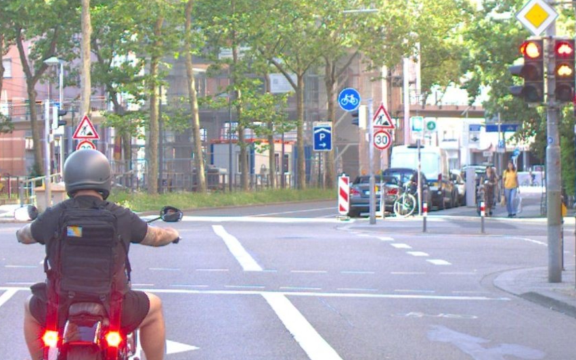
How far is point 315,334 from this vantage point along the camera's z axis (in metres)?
20.8

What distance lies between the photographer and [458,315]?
2363cm

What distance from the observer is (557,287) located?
29.0 metres

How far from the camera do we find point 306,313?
2356cm

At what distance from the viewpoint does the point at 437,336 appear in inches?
821

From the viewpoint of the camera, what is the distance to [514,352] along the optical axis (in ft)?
63.1

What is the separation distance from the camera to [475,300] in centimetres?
2636

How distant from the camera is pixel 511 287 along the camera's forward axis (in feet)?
96.2

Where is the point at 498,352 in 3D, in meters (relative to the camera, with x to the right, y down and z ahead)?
(1.73, 1.41, 19.20)

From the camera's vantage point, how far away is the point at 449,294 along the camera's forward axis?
2758 cm
